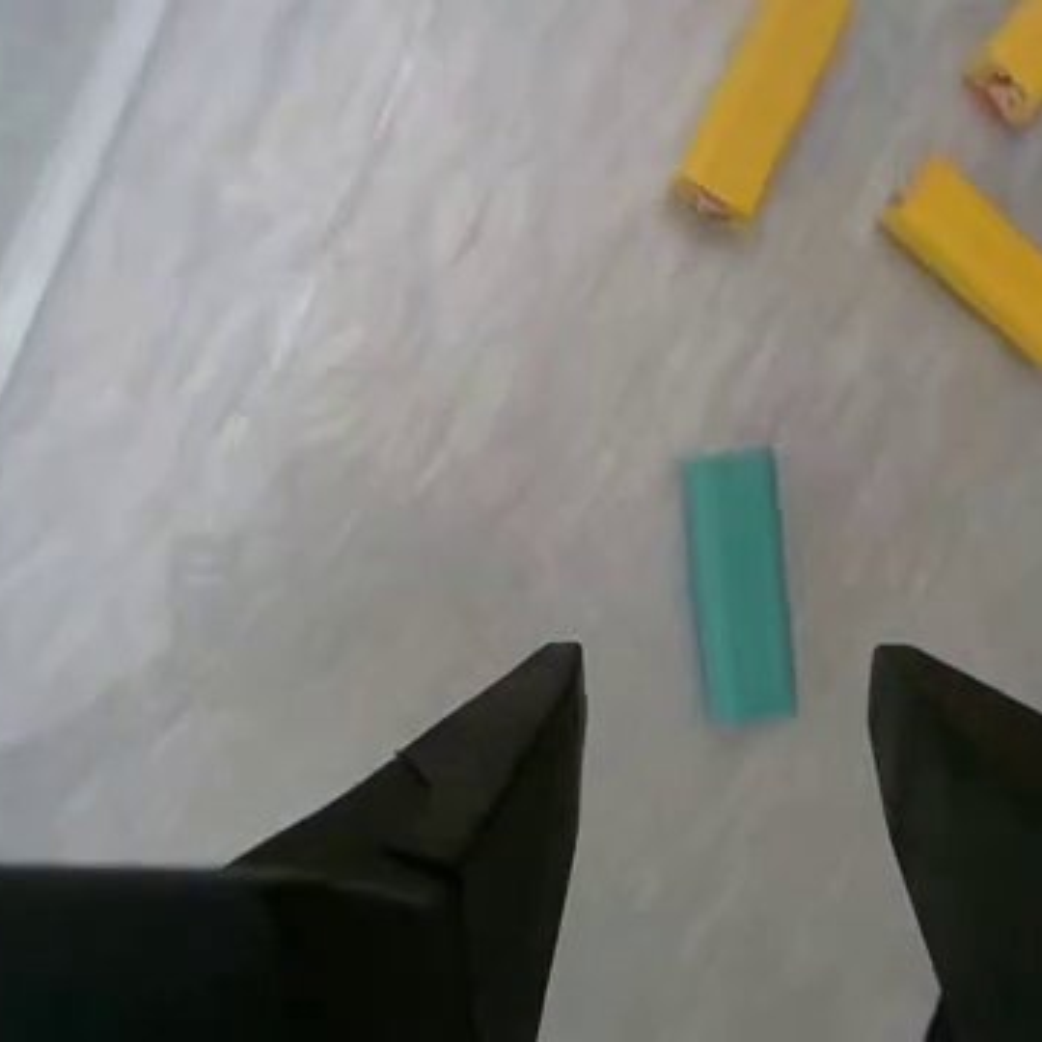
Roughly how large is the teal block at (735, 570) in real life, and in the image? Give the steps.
Actual size ≈ 7.5 cm
Edge pixels: (726, 451), (748, 723)
Apparent size = √((748 - 726)² + (723 - 451)²) = 273 px
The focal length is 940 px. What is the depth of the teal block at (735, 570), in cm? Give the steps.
Depth = focal length × actual size / apparent size = 940 × 7.5 / 273 = 25.8 cm
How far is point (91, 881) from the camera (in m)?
0.04
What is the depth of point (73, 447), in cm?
22.4
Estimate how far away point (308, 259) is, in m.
0.24
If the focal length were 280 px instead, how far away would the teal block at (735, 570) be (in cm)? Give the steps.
Depth = focal length × actual size / apparent size = 280 × 7.5 / 273 = 7.7 cm
